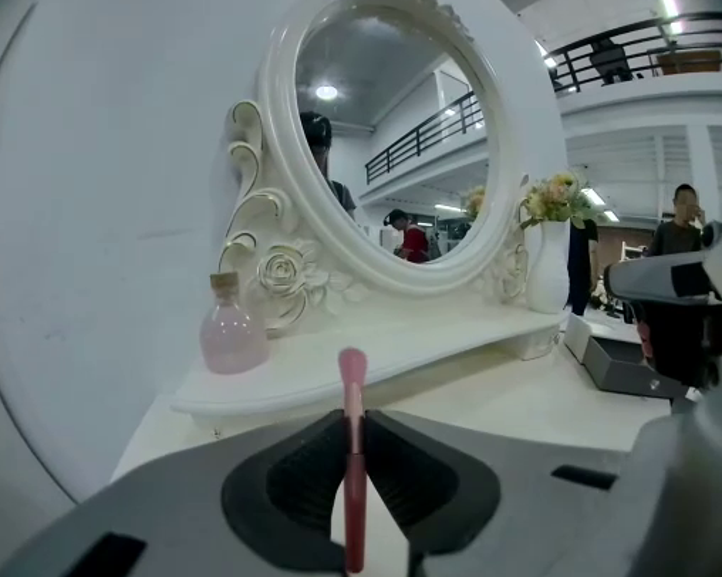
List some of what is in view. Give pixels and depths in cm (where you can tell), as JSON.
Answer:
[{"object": "box", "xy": [631, 365]}, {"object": "bottle", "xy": [235, 327], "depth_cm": 20.0}, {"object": "pink makeup brush", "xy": [353, 445], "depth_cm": 9.2}]

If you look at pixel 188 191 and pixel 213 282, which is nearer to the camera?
pixel 213 282

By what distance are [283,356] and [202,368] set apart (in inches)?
3.75

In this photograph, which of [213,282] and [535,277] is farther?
[535,277]

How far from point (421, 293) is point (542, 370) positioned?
0.970 feet

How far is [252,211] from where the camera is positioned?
0.241m

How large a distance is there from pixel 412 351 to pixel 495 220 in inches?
13.60

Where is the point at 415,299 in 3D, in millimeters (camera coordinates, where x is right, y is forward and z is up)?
(95, 365, -18)

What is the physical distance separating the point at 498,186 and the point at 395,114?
17.146 ft

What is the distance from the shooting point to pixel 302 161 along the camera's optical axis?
0.808 feet

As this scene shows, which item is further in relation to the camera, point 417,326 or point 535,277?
point 535,277

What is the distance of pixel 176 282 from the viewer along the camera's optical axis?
245 mm

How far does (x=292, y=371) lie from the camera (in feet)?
0.672

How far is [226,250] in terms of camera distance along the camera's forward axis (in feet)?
0.764

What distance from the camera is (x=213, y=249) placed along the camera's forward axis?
0.259m

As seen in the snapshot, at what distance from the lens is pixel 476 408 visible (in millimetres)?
259

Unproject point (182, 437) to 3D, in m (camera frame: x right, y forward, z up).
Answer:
(-0.222, 0.179, -0.182)

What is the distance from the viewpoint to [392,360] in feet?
0.760
